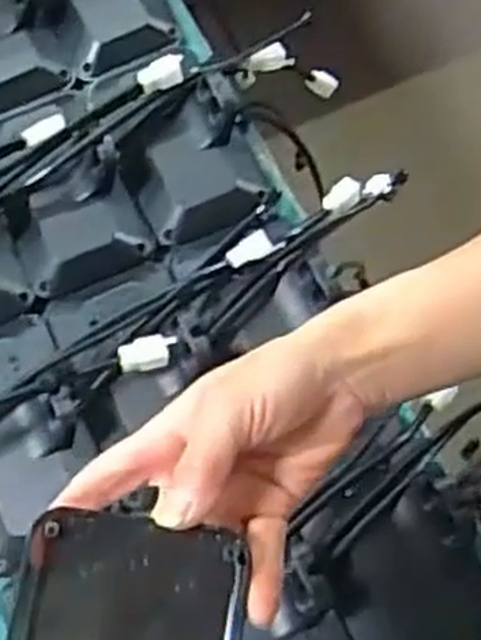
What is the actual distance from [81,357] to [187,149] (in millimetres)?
178

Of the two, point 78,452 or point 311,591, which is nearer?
point 311,591

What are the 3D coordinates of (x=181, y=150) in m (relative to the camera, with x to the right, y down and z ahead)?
(-0.043, -0.124, 0.687)

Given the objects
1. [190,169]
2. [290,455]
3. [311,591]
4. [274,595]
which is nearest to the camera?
[274,595]

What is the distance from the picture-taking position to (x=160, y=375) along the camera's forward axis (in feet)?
2.070

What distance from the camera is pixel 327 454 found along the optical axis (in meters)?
0.420

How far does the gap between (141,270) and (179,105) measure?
4.94 inches

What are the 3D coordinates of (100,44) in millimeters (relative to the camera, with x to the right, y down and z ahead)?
(-111, -218, 736)

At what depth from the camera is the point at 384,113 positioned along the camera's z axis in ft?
5.279

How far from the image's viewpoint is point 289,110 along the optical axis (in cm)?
158.1

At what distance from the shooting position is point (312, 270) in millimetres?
632

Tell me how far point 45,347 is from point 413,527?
26.5 centimetres

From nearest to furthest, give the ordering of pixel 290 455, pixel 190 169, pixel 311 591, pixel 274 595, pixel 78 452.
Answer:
pixel 274 595 → pixel 290 455 → pixel 311 591 → pixel 78 452 → pixel 190 169

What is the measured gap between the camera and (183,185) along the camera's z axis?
2.257ft

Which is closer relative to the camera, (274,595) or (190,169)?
(274,595)

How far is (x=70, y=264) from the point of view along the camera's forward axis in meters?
0.669

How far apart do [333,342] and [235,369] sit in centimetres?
4.7

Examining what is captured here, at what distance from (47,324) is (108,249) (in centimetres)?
6.9

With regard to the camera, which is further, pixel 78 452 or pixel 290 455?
pixel 78 452

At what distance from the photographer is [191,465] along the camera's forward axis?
38.8cm

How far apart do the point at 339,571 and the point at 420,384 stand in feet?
0.655

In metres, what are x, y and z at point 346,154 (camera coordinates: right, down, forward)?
(0.182, -0.285, 1.617)

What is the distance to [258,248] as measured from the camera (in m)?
0.639
